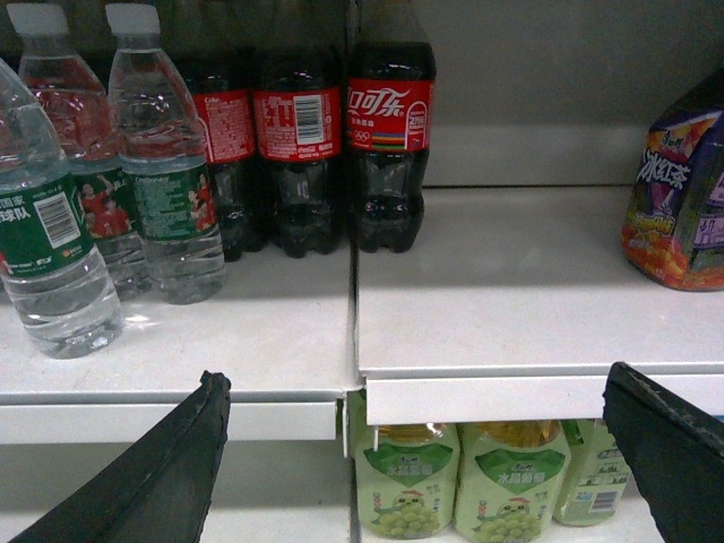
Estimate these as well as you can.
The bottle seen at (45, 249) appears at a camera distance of 281 millimeters.
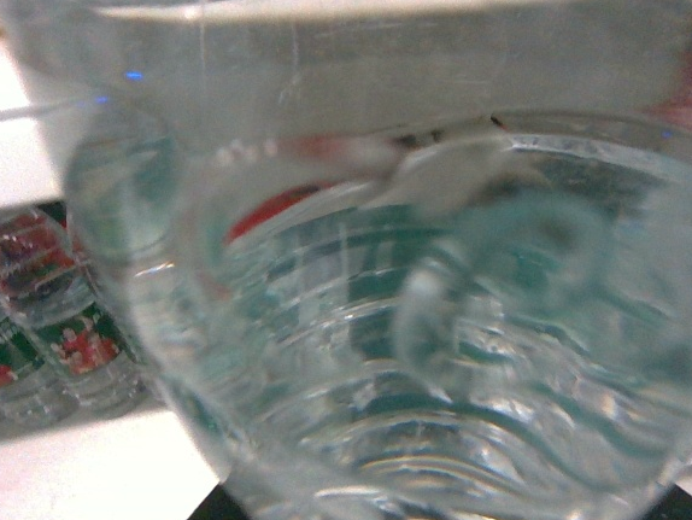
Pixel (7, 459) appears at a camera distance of 404 millimeters.
